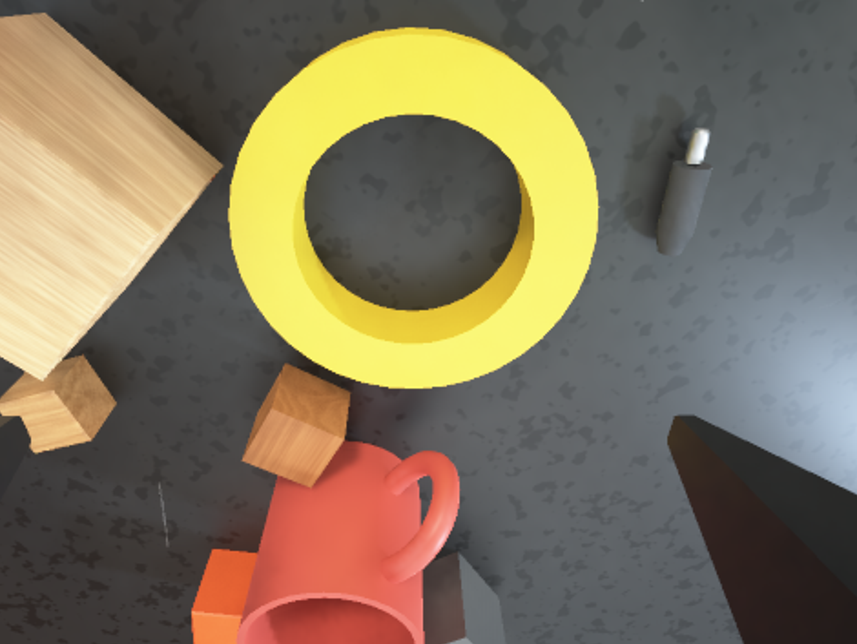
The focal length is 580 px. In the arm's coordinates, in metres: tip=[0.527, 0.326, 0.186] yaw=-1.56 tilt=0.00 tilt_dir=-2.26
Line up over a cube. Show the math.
Cube: pixel (298, 425)
Where the gripper would land: (377, 198)
Offset right in the picture ≈ -0.031 m
Offset up in the picture ≈ -0.077 m
Picture right, in the arm's axes = (cos(yaw), sin(yaw)) = (cos(-1.56), sin(-1.56)) = (0.011, -1.000)
Picture up, in the arm's axes = (-sin(yaw), cos(yaw)) = (1.000, 0.011)
Move = offset right · picture right + offset up · picture up = -0.031 · (0.011, -1.000) + (-0.077) · (1.000, 0.011) = (-0.077, 0.030) m
Target = tip + move = (0.527, 0.326) + (-0.077, 0.030) = (0.450, 0.356) m
Distance to move = √((-0.077)² + 0.030²) = 0.083 m
Lined up before the move (within 0.02 m)? 0.083 ≥ 0.02, so no
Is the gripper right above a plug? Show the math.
Plug: pixel (684, 196)
Where the gripper would land: (377, 198)
Offset right in the picture ≈ 0.100 m
Offset up in the picture ≈ 0.004 m
Picture right, in the arm's axes = (cos(yaw), sin(yaw)) = (cos(-1.56), sin(-1.56)) = (0.011, -1.000)
Picture up, in the arm's axes = (-sin(yaw), cos(yaw)) = (1.000, 0.011)
Move = offset right · picture right + offset up · picture up = 0.100 · (0.011, -1.000) + 0.004 · (1.000, 0.011) = (0.005, -0.100) m
Target = tip + move = (0.527, 0.326) + (0.005, -0.100) = (0.532, 0.226) m
Distance to move = √(0.005² + (-0.100)²) = 0.100 m
Lined up (within 0.02 m)? 0.100 ≥ 0.02, so no
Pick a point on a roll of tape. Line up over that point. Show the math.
Roll of tape: pixel (420, 88)
Where the gripper would land: (377, 198)
Offset right in the picture ≈ 0.013 m
Offset up in the picture ≈ 0.038 m
Picture right, in the arm's axes = (cos(yaw), sin(yaw)) = (cos(-1.56), sin(-1.56)) = (0.011, -1.000)
Picture up, in the arm's axes = (-sin(yaw), cos(yaw)) = (1.000, 0.011)
Move = offset right · picture right + offset up · picture up = 0.013 · (0.011, -1.000) + 0.038 · (1.000, 0.011) = (0.038, -0.013) m
Target = tip + move = (0.527, 0.326) + (0.038, -0.013) = (0.565, 0.313) m
Distance to move = √(0.038² + (-0.013)²) = 0.040 m
Lined up before the move (within 0.02 m)? 0.040 ≥ 0.02, so no
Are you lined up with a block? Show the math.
Block: pixel (4, 183)
Where the gripper would land: (377, 198)
Offset right in the picture ≈ -0.083 m
Offset up in the picture ≈ 0.024 m
Picture right, in the arm's axes = (cos(yaw), sin(yaw)) = (cos(-1.56), sin(-1.56)) = (0.011, -1.000)
Picture up, in the arm's axes = (-sin(yaw), cos(yaw)) = (1.000, 0.011)
Move = offset right · picture right + offset up · picture up = -0.083 · (0.011, -1.000) + 0.024 · (1.000, 0.011) = (0.023, 0.083) m
Target = tip + move = (0.527, 0.326) + (0.023, 0.083) = (0.550, 0.409) m
Distance to move = √(0.023² + 0.083²) = 0.086 m
Lined up (within 0.02 m)? 0.086 ≥ 0.02, so no
